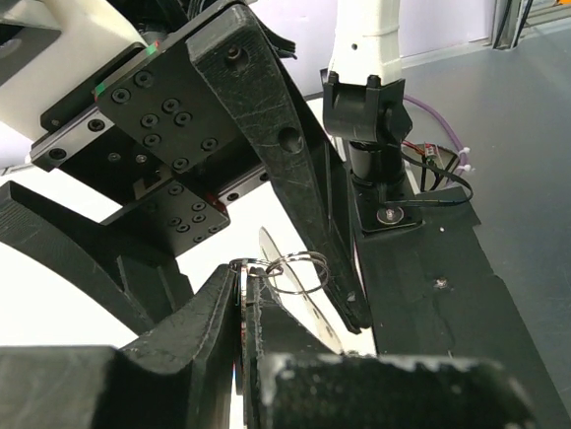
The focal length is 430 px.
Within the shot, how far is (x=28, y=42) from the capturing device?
0.123 meters

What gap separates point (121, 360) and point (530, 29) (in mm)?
884

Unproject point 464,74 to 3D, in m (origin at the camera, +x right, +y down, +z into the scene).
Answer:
(0.281, -0.220, 0.694)

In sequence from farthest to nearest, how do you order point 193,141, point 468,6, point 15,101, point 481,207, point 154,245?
point 468,6 > point 481,207 > point 154,245 > point 193,141 > point 15,101

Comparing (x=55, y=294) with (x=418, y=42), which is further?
(x=418, y=42)

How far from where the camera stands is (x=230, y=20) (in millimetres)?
127

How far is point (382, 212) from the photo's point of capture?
51.5 centimetres

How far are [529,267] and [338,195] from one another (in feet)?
1.081

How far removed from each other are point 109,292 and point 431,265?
1.204 ft

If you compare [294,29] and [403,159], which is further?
[294,29]

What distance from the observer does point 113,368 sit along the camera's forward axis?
3.6 cm

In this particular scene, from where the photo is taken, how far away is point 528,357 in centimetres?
37.1

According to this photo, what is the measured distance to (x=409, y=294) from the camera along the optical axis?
43.8cm

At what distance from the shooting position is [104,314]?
51.1cm

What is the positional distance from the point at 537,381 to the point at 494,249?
0.467 feet

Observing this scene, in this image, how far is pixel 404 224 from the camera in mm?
498

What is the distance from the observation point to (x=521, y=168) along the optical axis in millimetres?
528

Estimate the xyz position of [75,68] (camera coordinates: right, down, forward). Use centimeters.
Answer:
(-7.1, -4.9, 14.0)

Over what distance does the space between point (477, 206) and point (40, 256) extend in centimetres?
46.6

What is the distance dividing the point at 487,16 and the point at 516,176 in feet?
1.130

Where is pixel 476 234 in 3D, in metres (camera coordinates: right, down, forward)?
(0.206, 0.022, 0.473)

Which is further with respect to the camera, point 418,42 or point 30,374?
point 418,42

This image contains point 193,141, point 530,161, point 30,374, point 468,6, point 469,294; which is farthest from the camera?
point 468,6
